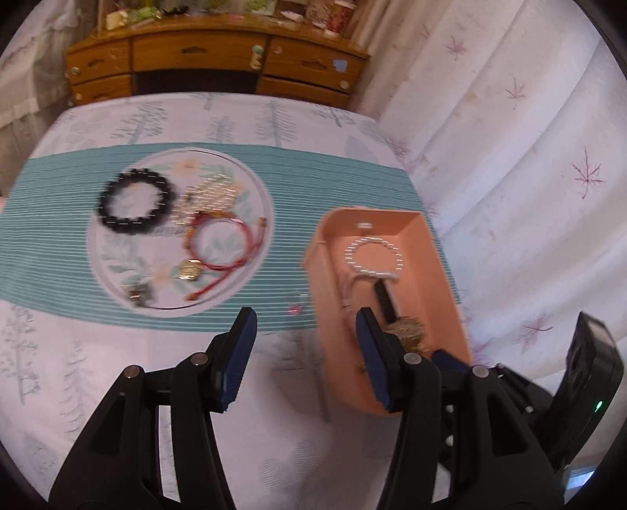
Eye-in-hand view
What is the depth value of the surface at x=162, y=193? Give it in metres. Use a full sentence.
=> The distance from the camera to the surface at x=162, y=193 is 0.209 metres.
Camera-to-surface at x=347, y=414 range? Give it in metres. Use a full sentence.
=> Looking through the camera, the surface at x=347, y=414 is about 0.165 metres away.
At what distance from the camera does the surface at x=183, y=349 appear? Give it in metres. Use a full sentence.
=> Measured from the camera, the surface at x=183, y=349 is 0.157 metres away.
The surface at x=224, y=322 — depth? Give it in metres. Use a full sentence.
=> The z-distance from the camera to the surface at x=224, y=322 is 0.179 metres.
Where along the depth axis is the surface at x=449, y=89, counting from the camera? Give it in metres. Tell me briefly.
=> The depth of the surface at x=449, y=89 is 0.370 metres.
